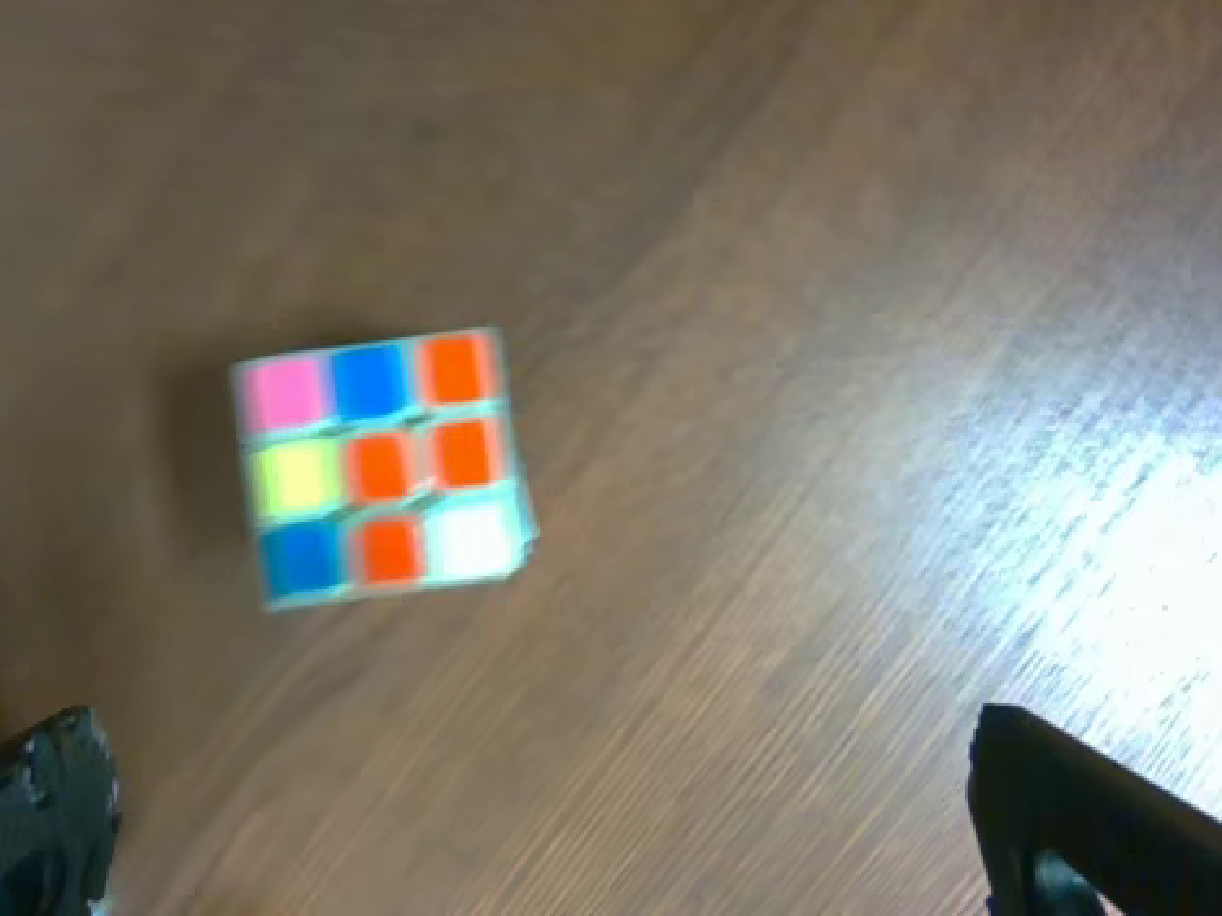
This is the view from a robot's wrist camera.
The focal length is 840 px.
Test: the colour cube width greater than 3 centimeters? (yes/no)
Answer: yes
